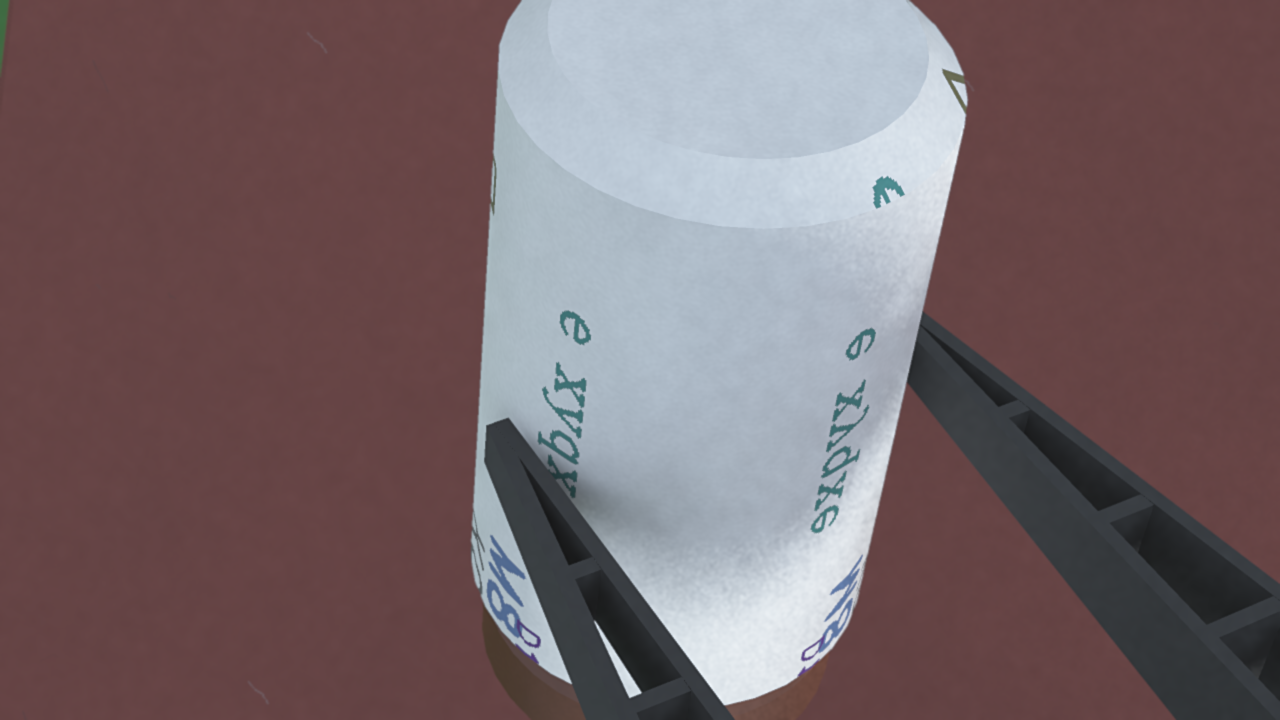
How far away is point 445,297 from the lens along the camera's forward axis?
0.659 meters

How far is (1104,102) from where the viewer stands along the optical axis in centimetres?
66.8

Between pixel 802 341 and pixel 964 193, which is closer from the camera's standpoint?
pixel 802 341

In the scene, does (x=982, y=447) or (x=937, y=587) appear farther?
(x=937, y=587)

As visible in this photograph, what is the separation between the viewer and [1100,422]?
25.66 inches

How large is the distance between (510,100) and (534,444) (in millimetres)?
53

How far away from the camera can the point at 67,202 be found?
2.179 feet

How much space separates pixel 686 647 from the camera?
1.181 ft

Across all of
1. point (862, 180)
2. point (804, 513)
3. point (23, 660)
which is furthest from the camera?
point (23, 660)

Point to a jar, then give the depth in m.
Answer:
(709, 314), 0.314 m

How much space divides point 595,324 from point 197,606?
34.8 centimetres

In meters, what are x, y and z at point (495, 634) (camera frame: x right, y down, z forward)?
(-0.023, 0.043, 0.389)

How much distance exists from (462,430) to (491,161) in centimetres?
7.3

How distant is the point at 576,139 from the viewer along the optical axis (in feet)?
1.012

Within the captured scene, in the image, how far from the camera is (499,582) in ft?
1.221

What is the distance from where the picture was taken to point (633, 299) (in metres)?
0.315

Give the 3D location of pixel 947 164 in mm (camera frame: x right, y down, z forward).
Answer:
(39, -25, 318)

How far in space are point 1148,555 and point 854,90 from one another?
8.3 cm
